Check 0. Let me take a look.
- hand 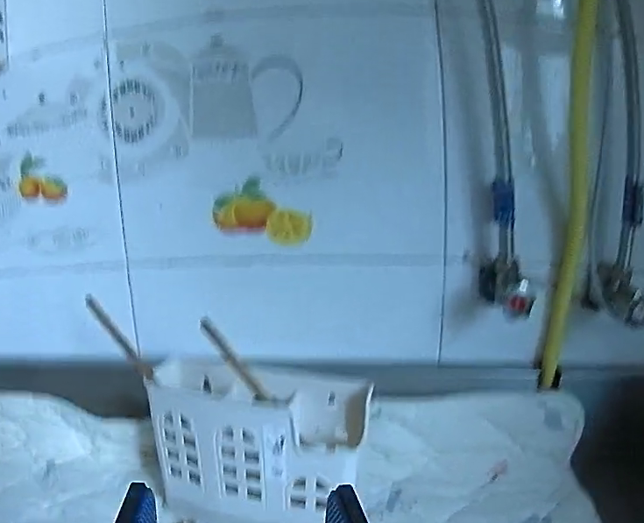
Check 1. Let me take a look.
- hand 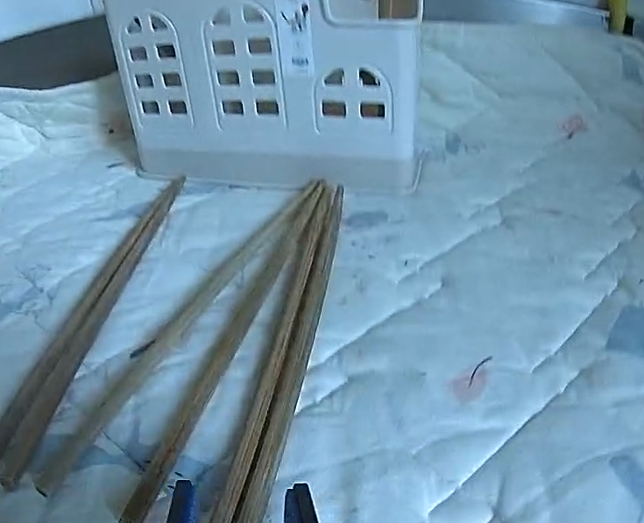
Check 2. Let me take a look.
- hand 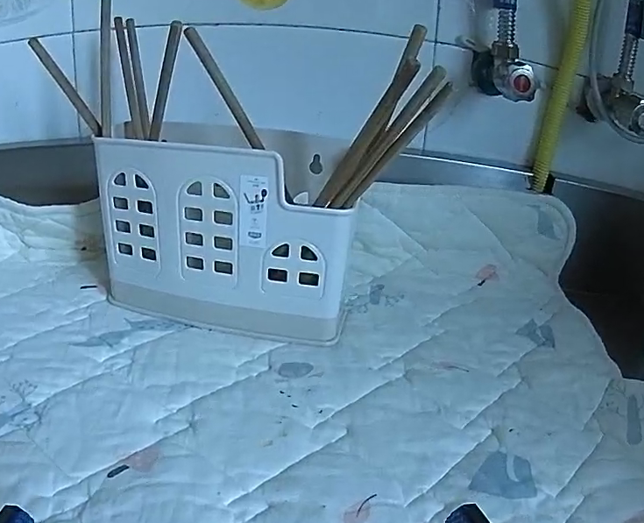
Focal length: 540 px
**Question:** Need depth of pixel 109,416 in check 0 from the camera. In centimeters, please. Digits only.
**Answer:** 56.0

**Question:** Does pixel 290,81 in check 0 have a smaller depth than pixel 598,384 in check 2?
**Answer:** No.

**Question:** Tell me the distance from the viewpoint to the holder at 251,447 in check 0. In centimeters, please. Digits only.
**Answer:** 41.4

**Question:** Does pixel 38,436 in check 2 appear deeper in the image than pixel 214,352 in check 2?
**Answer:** No.

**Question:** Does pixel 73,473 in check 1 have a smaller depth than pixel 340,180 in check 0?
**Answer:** Yes.

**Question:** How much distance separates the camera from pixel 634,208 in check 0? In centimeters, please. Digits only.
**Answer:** 45.8

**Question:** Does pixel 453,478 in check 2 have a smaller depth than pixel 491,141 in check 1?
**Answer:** Yes.

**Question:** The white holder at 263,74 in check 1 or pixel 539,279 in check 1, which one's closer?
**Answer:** pixel 539,279 in check 1

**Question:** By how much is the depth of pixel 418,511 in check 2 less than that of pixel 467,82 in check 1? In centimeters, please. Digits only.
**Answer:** 14.9

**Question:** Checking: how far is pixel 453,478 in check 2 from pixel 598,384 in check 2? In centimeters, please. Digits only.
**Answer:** 17.5

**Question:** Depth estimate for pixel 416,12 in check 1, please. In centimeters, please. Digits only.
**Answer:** 28.8

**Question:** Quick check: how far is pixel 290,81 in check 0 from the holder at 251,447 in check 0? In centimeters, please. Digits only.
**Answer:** 33.9

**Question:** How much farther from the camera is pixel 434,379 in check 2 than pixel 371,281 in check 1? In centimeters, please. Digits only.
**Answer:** 12.0

